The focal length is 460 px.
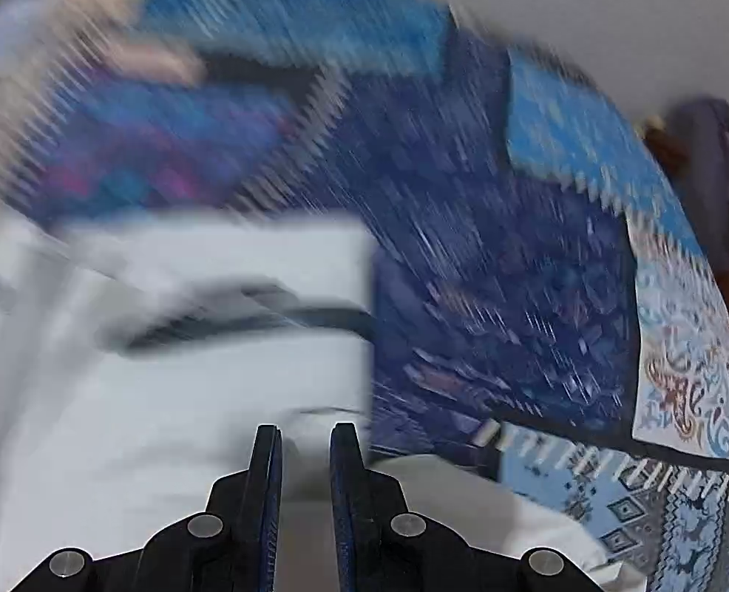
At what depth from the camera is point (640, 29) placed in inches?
31.93

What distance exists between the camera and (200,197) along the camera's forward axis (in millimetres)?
246

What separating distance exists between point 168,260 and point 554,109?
0.269 meters

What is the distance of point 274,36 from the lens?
29.2 centimetres

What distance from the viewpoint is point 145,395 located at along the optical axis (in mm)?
126

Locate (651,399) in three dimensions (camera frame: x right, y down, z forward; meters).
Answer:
(0.143, 0.048, 0.187)

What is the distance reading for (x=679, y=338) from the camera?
0.672ft

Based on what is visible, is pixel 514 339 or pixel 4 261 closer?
pixel 4 261

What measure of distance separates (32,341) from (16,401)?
0.022m

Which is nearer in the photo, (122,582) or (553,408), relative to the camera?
(122,582)

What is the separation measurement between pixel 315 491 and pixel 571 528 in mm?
113

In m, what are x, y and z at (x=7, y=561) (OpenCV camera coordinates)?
(-0.114, 0.087, 0.095)

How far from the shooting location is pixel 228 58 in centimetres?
28.5

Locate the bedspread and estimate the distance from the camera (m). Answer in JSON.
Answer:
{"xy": [448, 234], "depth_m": 0.215}

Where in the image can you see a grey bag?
[707, 151]

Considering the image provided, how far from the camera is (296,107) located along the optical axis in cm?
27.8

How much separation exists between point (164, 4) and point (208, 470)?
343mm

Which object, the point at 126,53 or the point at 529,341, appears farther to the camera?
the point at 126,53

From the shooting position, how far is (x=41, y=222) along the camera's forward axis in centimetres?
23.8
